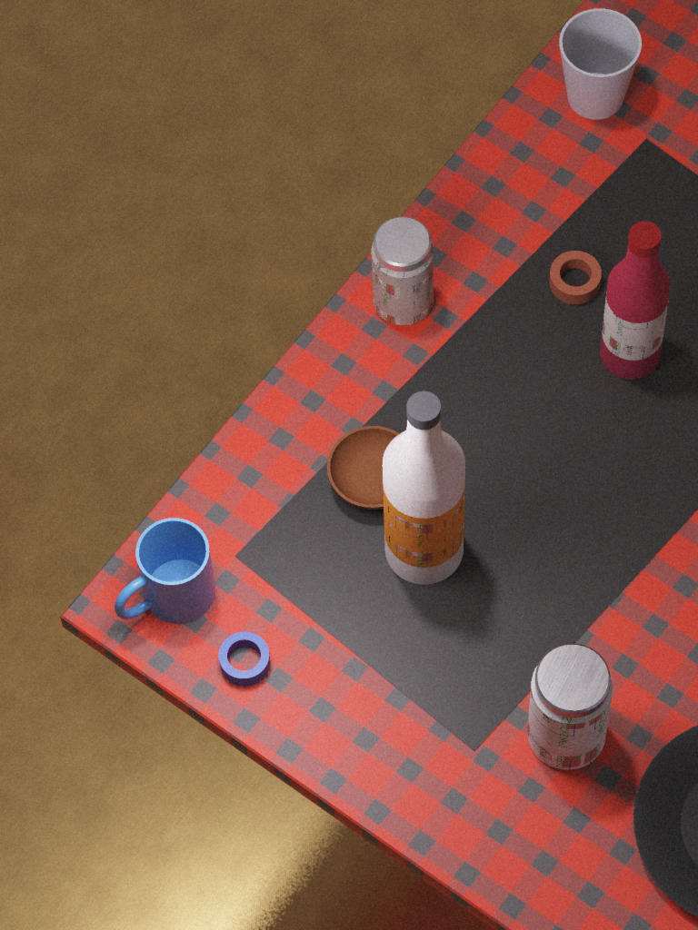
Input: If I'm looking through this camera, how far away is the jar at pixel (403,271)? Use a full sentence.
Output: The z-distance from the camera to the jar at pixel (403,271) is 2.93 m.
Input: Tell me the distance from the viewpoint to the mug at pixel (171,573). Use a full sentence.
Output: The camera is separated from the mug at pixel (171,573) by 2.91 m.
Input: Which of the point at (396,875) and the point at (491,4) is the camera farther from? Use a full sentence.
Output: Of the pair the point at (396,875) and the point at (491,4), the one farther out is the point at (491,4).
